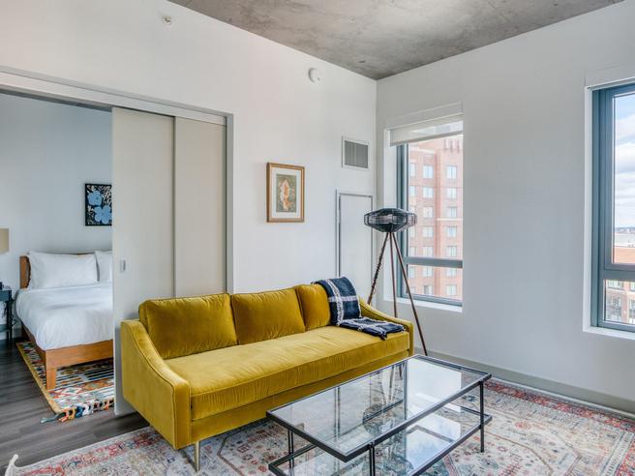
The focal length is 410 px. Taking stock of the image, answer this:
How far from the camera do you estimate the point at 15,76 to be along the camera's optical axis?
101 inches

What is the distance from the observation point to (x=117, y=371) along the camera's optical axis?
9.84 feet

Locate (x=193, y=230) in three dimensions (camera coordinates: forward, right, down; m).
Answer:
(3.37, -1.01, -0.06)

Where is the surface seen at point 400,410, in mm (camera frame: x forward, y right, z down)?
(2215, 447, 932)

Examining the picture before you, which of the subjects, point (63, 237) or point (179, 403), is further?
point (63, 237)

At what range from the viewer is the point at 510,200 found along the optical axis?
3.59 m

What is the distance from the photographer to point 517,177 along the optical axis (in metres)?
3.54

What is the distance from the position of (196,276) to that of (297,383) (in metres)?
1.26

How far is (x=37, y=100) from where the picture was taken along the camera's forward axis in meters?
5.21

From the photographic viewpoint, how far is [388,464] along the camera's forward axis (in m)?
2.24

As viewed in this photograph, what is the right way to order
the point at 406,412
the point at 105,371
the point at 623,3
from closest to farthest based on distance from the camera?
the point at 406,412 → the point at 623,3 → the point at 105,371

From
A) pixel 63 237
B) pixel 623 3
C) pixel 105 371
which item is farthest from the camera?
pixel 63 237

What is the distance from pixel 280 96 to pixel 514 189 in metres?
2.25

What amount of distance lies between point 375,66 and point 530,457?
3651 millimetres

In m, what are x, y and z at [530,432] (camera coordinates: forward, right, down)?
(2.68, 1.40, 1.28)

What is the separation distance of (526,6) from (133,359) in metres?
3.72

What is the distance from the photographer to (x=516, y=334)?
11.6 feet

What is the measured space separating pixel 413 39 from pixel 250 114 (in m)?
1.59

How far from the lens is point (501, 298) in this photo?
365 centimetres

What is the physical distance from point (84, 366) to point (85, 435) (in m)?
1.58

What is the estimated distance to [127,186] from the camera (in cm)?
308

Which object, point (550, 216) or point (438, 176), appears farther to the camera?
point (438, 176)

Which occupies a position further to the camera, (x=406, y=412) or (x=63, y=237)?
(x=63, y=237)
